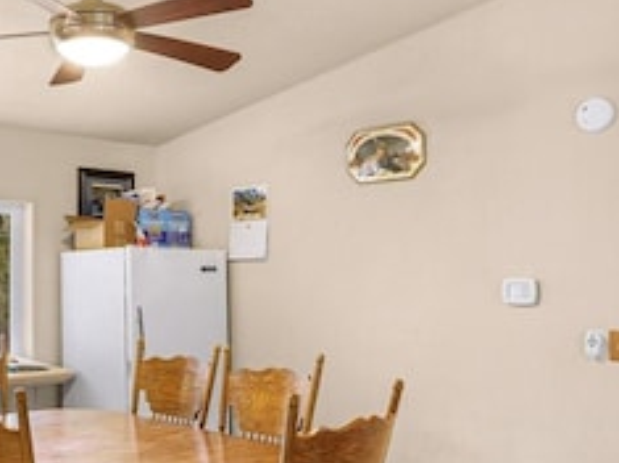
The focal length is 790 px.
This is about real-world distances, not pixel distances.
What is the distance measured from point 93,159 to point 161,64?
1191 millimetres

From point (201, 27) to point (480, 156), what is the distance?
1406 mm

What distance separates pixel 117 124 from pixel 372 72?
156 cm

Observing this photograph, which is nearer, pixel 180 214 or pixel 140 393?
pixel 140 393

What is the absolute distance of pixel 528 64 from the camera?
373cm

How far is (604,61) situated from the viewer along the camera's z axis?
3515 millimetres

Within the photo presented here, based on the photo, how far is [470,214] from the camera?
388 centimetres

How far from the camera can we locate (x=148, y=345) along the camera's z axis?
4.32m

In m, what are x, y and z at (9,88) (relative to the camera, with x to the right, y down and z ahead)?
(-1.53, -0.73, 3.86)

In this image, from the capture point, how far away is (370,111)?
4258mm

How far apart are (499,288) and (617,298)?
0.50m

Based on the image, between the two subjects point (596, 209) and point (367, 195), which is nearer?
point (596, 209)

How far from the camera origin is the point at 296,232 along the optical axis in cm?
456

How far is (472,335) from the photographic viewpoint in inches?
151

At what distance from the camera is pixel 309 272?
14.7 ft

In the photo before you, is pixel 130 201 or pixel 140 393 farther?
pixel 130 201

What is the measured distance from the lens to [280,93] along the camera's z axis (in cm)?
464

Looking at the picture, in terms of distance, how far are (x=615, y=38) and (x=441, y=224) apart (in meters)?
1.05

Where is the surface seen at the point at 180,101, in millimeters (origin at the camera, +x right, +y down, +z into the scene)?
(-761, -741, 4516)

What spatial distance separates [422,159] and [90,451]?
7.31ft

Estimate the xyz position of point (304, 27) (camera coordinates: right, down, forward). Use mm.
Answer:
(-54, -944, 3807)
